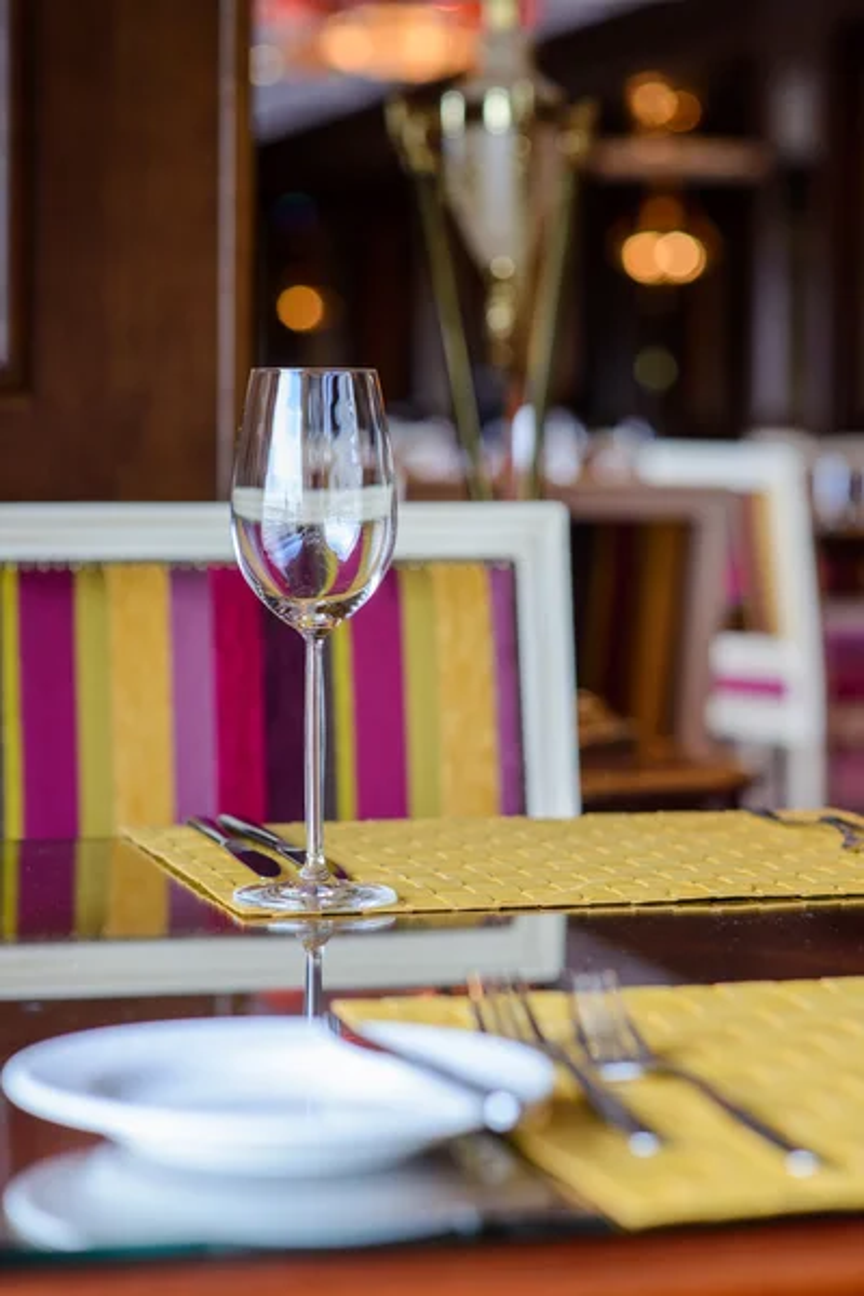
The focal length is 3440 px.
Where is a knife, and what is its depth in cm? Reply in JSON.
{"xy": [487, 1094], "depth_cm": 111.2}
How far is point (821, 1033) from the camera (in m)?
1.247
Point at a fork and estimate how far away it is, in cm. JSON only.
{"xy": [642, 1059], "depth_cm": 119.0}
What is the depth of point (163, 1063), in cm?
115.5
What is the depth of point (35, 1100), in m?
1.111
